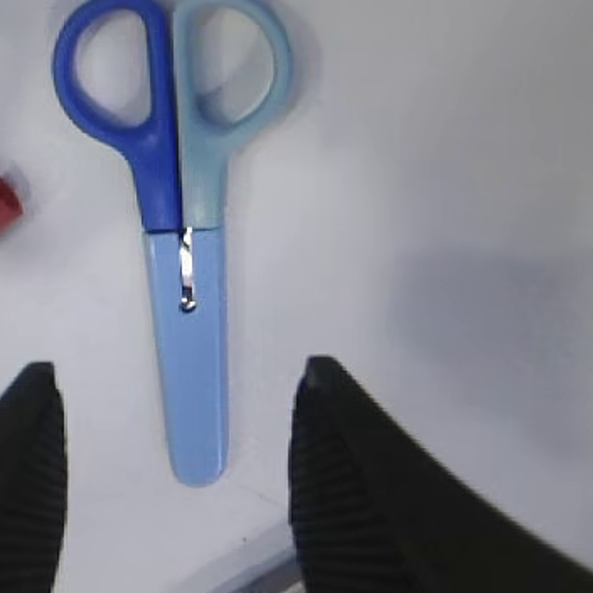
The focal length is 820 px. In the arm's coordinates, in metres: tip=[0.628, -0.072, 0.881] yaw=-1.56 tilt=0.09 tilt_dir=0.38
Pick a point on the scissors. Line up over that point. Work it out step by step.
Scissors: pixel (176, 152)
Spot straight below the gripper: (178, 212)
Gap right in the picture ≈ -0.001 m
Gap up in the picture ≈ 0.014 m
Picture right, in the arm's axes = (cos(yaw), sin(yaw)) = (cos(-1.56), sin(-1.56)) = (0.011, -1.000)
Picture up, in the arm's axes = (-sin(yaw), cos(yaw)) = (1.000, 0.011)
Move = gap right × picture right + gap up × picture up = -0.001 × (0.011, -1.000) + 0.014 × (1.000, 0.011) = (0.014, 0.001) m
New position = tip + move = (0.628, -0.072) + (0.014, 0.001) = (0.642, -0.071) m
Length of the move = √(0.014² + 0.001²) = 0.014 m
Already lined up (within 0.02 m)? 0.014 < 0.02, so yes
